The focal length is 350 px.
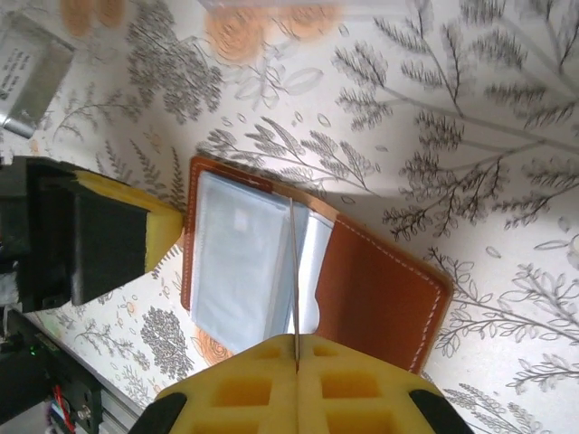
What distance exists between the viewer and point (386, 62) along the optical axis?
0.451 ft

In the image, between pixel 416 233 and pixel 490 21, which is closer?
pixel 490 21

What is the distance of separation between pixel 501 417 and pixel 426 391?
0.11 m

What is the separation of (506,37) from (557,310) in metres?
0.10

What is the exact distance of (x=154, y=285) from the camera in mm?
260

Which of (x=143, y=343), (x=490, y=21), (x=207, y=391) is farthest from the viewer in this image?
(x=143, y=343)

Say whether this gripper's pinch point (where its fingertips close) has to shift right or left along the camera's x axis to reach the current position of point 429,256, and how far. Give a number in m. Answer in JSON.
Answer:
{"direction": "right", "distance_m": 0.055}

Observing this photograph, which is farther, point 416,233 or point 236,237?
point 236,237

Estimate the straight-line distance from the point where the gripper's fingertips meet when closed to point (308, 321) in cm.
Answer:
8.3

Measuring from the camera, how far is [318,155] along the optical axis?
162 millimetres

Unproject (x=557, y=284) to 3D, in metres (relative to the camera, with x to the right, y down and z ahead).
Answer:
(0.093, 0.024, 0.122)

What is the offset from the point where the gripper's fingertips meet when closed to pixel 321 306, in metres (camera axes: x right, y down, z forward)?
(0.013, 0.007, 0.075)

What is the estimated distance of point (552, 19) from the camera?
108 millimetres

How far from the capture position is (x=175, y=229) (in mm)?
206

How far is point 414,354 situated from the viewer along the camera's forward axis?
14.6cm

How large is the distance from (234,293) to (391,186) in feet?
0.33

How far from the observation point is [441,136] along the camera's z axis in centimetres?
13.3

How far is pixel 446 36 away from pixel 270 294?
13.4 centimetres

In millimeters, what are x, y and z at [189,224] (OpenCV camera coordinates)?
(-63, 5, 216)

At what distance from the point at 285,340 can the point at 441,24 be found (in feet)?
0.39

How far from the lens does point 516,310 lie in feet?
0.43

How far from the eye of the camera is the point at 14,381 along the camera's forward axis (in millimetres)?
362

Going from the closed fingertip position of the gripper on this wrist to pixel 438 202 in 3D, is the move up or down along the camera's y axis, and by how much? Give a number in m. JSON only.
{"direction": "up", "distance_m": 0.041}

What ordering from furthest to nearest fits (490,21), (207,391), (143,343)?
(143,343) > (490,21) > (207,391)

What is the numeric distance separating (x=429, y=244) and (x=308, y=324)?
0.07m

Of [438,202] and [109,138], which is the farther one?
[109,138]

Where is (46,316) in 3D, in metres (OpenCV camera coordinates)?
(-0.277, 0.113, 0.393)
